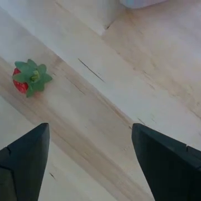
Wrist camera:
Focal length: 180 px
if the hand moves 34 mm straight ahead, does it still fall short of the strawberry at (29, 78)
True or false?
True.
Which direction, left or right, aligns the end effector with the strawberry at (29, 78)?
Left.
